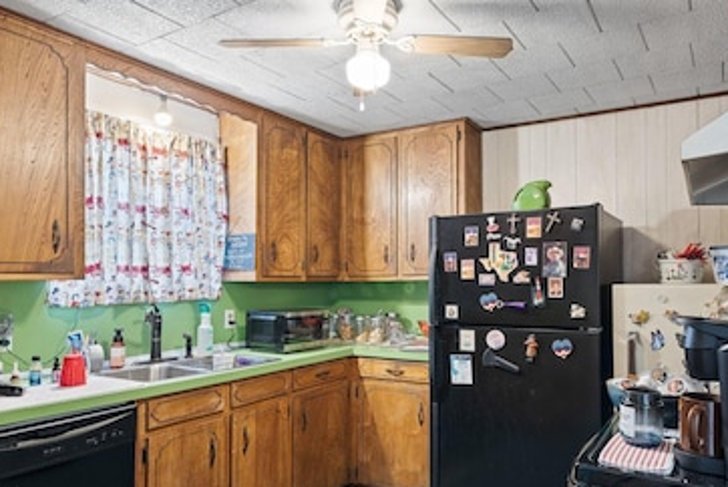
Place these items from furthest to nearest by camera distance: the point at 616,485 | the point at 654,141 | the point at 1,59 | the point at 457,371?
1. the point at 654,141
2. the point at 457,371
3. the point at 1,59
4. the point at 616,485

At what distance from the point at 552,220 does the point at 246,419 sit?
172 centimetres

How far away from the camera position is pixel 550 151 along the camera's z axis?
137 inches

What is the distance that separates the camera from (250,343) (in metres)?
3.31

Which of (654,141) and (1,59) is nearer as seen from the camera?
(1,59)

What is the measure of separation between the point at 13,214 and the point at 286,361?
1355 millimetres

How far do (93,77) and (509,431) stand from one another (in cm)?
259

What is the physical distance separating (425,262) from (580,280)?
3.97 feet

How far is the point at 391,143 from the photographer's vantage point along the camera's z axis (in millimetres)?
3711

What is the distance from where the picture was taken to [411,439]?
3027 millimetres

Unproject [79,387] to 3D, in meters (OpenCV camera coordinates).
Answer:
(-1.09, 0.56, 2.14)

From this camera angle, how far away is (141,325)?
9.64 feet

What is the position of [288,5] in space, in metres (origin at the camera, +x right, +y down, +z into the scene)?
(-0.27, -0.86, 2.10)

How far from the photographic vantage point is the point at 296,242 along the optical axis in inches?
138

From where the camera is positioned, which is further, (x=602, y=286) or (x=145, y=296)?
(x=145, y=296)

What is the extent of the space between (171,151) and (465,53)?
5.94ft

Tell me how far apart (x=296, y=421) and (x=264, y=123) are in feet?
5.63

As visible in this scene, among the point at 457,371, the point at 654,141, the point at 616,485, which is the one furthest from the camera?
the point at 654,141

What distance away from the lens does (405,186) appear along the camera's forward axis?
3.62m

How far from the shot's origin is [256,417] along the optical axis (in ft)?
8.70

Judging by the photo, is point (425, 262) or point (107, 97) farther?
point (425, 262)

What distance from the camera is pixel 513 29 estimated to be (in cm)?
226

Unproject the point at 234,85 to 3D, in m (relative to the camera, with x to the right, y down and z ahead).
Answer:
(-0.66, -0.80, 2.95)
